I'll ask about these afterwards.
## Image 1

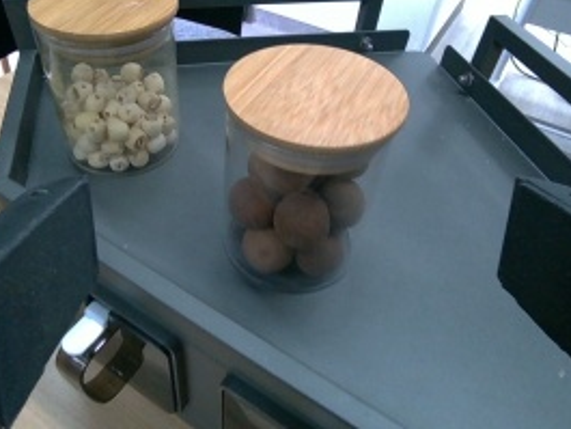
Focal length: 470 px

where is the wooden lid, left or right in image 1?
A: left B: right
A
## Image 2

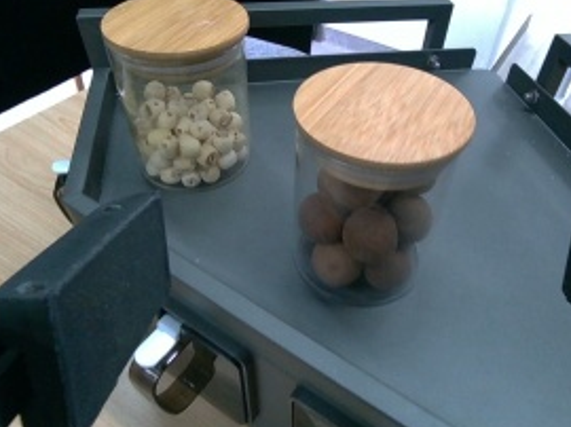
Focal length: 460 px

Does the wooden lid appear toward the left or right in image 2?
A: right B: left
B
